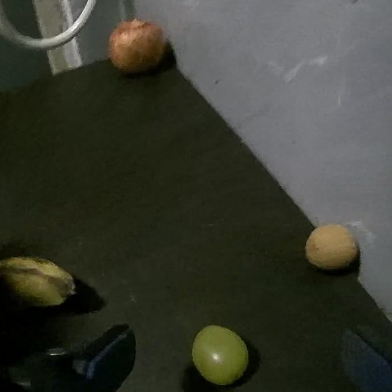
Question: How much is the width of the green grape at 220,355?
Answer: 1.1 inches

